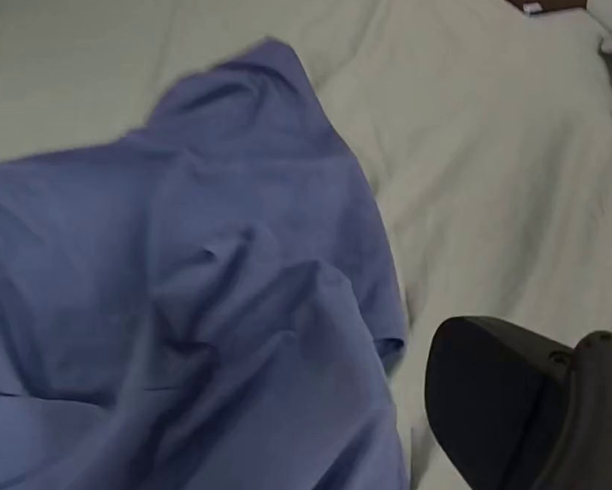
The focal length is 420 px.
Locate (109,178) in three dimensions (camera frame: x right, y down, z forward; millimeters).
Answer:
(-158, -49, 310)

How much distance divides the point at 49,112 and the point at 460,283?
1.432 ft

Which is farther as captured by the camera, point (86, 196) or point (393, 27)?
point (393, 27)

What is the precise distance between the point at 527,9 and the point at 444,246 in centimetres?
37.4

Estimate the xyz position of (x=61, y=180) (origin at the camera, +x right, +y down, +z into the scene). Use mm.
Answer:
(-205, -47, 311)

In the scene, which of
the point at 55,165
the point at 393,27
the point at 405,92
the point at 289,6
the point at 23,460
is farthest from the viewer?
the point at 289,6

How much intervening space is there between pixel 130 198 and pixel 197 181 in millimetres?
54

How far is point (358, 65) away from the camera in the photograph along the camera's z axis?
39.6 cm

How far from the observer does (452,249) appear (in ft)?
0.948

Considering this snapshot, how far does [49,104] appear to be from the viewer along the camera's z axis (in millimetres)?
398

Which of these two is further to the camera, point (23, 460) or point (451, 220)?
point (451, 220)

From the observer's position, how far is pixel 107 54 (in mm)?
444

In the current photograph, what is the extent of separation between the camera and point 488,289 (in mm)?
272

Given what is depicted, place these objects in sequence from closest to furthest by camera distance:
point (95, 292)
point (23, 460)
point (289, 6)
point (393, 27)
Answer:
point (23, 460), point (95, 292), point (393, 27), point (289, 6)

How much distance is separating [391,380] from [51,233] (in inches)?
10.51

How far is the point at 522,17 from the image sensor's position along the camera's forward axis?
17.10 inches

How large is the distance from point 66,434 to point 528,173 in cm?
36.6

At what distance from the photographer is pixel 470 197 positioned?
0.309 meters

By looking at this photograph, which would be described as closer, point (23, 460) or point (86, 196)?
point (23, 460)

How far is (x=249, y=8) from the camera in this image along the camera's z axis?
47.7 centimetres

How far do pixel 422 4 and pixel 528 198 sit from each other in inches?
11.87

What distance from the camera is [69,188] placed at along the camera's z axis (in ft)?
1.010

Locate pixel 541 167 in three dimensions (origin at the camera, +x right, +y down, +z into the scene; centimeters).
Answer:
(19.7, -4.9, 31.9)
